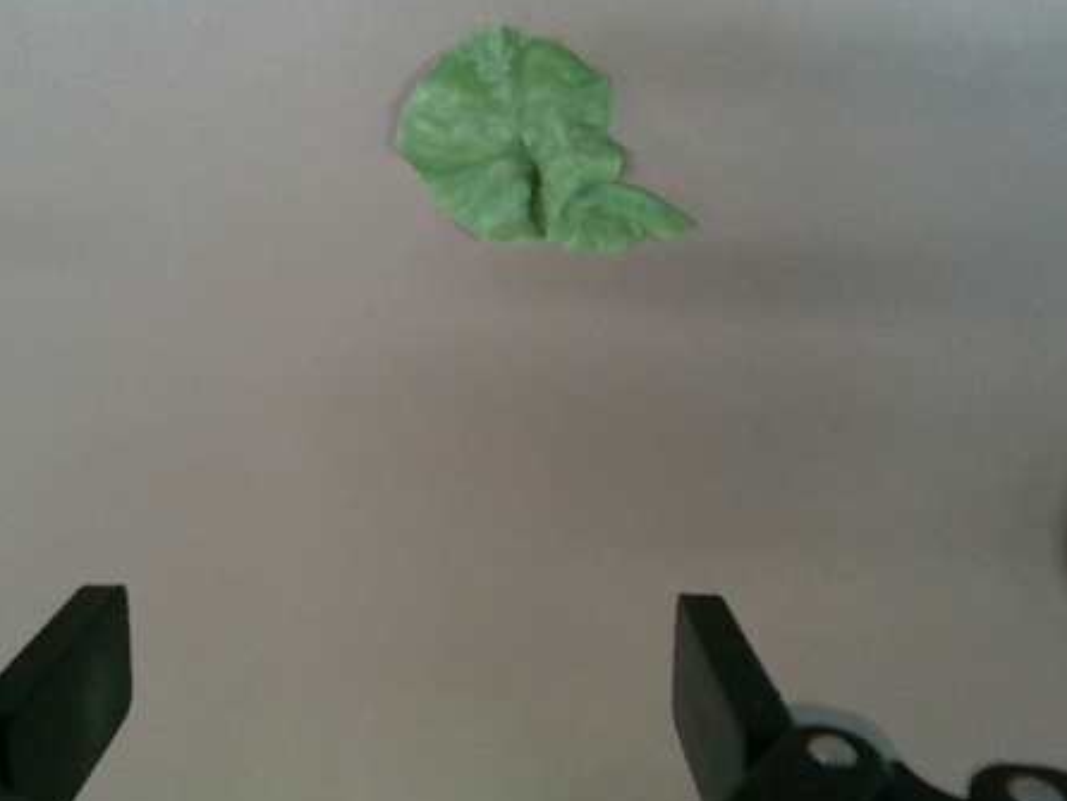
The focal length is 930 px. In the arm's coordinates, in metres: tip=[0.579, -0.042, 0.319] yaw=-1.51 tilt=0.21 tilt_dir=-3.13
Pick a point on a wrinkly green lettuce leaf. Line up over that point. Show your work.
Wrinkly green lettuce leaf: at (505, 123)
Spot straight below the gripper: (447, 227)
Error right in the image ≈ 0.030 m
Error up in the image ≈ 0.054 m
Image right, in the arm's axes = (cos(yaw), sin(yaw)) = (cos(-1.51), sin(-1.51)) = (0.061, -0.998)
Image up, in the arm's axes = (-sin(yaw), cos(yaw)) = (0.998, 0.061)
Move = error right × image right + error up × image up = 0.030 × (0.061, -0.998) + 0.054 × (0.998, 0.061) = (0.056, -0.027) m
Target = tip + move = (0.579, -0.042) + (0.056, -0.027) = (0.635, -0.069) m
Length of the move = √(0.056² + (-0.027)²) = 0.062 m
Lined up already (within 0.02 m)? 0.062 ≥ 0.02, so no
